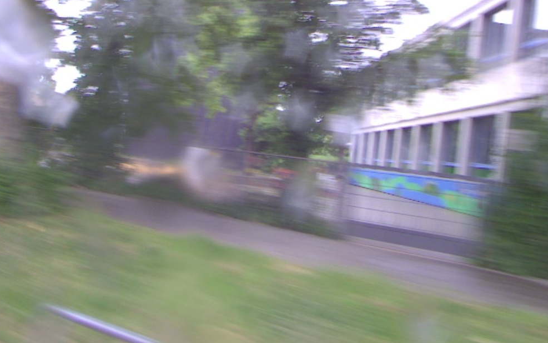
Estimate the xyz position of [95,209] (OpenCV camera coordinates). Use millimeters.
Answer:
(-3098, 637, 9463)

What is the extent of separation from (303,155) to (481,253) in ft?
12.9

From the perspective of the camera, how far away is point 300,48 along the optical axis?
39.4 ft

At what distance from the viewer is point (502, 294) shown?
21.3 ft

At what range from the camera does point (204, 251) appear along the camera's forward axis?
7.02 meters

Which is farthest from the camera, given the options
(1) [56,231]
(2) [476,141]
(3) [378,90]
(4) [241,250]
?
(2) [476,141]

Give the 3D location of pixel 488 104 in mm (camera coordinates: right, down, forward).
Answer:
(7285, -2183, 18622)

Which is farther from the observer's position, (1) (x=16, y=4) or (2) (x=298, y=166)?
(2) (x=298, y=166)

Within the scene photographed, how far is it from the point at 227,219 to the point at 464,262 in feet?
13.7

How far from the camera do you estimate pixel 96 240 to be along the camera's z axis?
7435 mm

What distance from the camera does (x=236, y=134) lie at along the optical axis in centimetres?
3908

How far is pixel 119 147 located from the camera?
14051mm

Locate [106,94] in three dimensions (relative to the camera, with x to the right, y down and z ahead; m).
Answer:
(-3.76, -1.66, 12.29)

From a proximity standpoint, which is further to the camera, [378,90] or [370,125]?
[370,125]

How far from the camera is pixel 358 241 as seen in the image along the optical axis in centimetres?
963

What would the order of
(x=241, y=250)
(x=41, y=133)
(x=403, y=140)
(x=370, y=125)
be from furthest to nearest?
(x=370, y=125) > (x=403, y=140) > (x=41, y=133) > (x=241, y=250)

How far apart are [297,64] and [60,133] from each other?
21.2 feet

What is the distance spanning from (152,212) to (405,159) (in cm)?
2083

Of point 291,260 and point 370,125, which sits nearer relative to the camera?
point 291,260

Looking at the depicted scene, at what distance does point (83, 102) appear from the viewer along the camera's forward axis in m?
12.8

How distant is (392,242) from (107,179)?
6853 mm

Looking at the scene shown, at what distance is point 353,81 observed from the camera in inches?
381

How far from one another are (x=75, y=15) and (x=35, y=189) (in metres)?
7.96
